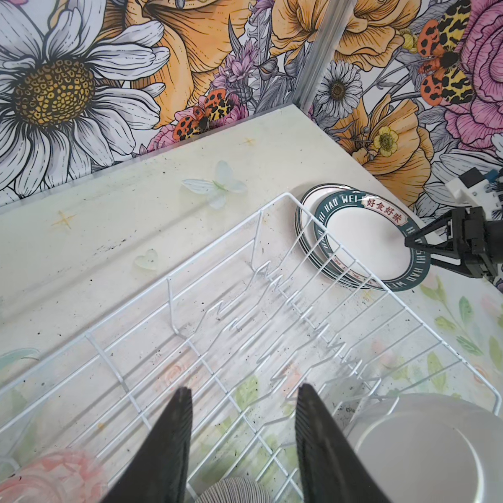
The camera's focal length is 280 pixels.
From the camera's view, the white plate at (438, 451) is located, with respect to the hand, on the right.
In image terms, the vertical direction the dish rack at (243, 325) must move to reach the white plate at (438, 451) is down.
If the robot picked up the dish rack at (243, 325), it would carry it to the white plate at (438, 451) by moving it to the right in the frame.
